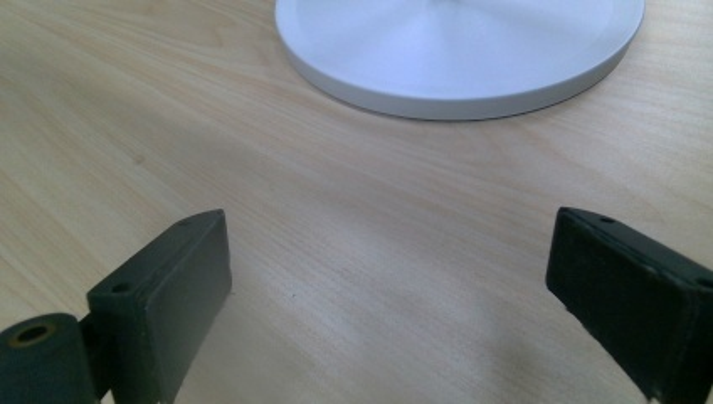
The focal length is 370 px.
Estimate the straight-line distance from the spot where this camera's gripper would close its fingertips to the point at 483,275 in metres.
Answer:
0.044

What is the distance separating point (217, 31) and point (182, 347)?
0.735ft

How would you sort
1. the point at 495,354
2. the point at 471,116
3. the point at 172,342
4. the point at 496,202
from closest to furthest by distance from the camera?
the point at 172,342
the point at 495,354
the point at 496,202
the point at 471,116

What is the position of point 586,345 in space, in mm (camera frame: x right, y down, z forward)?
(72, 45, 113)

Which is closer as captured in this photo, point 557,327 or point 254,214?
point 557,327

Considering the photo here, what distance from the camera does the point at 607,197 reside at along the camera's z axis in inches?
5.54

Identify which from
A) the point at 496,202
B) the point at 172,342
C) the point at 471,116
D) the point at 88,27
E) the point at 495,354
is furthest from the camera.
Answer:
the point at 88,27

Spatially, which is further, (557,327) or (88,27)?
(88,27)

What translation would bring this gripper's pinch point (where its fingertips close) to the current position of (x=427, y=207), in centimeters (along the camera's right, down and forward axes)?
(2.0, -0.4, 3.4)

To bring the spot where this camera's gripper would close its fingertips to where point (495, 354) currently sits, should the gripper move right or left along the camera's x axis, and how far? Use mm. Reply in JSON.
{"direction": "right", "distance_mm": 35}

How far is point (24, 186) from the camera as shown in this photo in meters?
0.176

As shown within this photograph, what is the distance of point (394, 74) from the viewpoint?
0.584 ft

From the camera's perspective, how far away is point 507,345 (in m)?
0.115

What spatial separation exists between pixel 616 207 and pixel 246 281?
14.3 cm

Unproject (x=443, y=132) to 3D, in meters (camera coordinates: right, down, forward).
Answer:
(0.040, -0.032, 0.168)

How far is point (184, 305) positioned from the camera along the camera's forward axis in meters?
0.072

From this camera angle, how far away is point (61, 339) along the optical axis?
53 millimetres

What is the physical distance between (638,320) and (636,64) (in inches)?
6.64

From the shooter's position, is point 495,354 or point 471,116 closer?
point 495,354

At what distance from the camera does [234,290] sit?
0.134 m

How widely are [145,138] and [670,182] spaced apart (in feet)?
0.774

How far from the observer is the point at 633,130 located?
6.22 inches

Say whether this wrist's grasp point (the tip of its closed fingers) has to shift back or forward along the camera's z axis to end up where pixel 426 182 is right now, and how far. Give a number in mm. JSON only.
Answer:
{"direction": "forward", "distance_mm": 41}

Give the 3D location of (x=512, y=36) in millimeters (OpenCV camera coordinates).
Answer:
(80, -85, 186)

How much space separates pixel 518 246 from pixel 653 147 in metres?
0.078

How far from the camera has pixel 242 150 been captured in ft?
0.572

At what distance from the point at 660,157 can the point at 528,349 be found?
0.102 m
